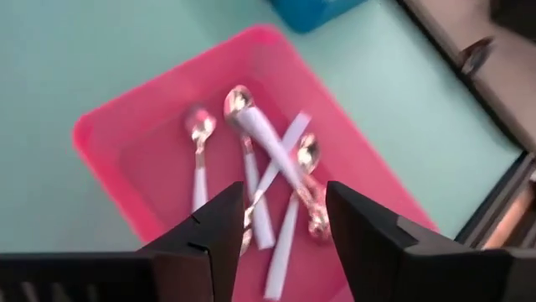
The distance separating the pink bin seen at x=110, y=138 from the fingertips is 18.4 cm.
